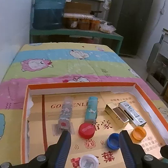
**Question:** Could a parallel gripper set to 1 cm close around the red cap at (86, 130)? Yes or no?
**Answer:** no

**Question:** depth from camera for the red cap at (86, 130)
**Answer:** 22.1 cm

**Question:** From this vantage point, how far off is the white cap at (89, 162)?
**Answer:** 18.6 cm

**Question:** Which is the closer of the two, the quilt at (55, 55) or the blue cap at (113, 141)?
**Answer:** the blue cap

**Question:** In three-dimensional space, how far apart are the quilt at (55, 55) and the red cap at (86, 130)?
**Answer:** 38.2 cm

